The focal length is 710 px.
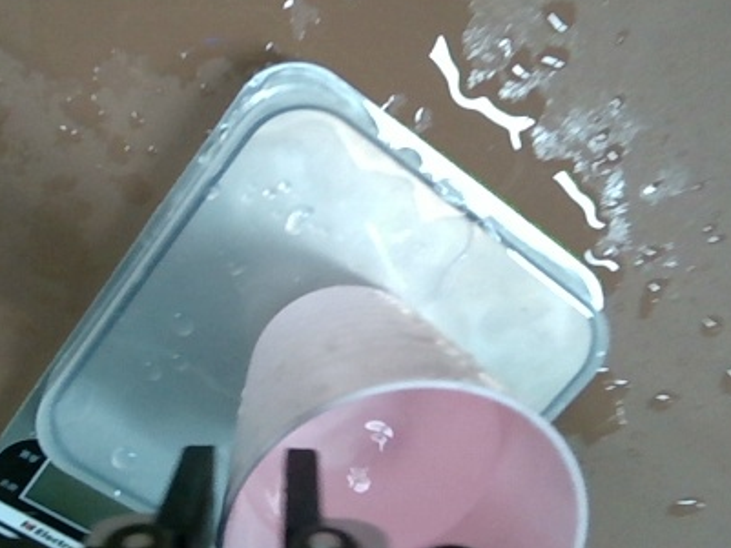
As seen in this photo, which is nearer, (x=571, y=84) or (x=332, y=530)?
(x=332, y=530)

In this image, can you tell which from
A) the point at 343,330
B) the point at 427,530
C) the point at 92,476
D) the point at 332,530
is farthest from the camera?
the point at 92,476

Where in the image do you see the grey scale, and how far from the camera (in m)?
(163, 334), 0.209 m

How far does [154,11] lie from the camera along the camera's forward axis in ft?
0.702

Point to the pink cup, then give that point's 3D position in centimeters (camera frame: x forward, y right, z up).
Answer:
(434, 481), at (20.9, 2.0, -6.0)

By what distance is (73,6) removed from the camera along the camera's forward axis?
209mm

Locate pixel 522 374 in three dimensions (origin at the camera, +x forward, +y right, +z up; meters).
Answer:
(0.235, 0.050, -0.032)

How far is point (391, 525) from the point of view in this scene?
0.210 m

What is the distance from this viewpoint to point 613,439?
0.299 m

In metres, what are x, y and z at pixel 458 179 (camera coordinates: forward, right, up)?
(0.222, 0.028, 0.029)

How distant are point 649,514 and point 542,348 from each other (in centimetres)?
12.9

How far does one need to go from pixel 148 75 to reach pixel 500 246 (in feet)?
0.406

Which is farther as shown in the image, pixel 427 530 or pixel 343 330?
pixel 427 530

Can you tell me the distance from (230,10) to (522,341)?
0.140 m

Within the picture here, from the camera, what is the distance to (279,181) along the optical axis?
20.0 centimetres

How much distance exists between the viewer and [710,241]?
0.275 meters

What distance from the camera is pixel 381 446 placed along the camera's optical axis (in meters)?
0.231

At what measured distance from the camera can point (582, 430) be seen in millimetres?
295

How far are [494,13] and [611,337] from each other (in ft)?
0.428
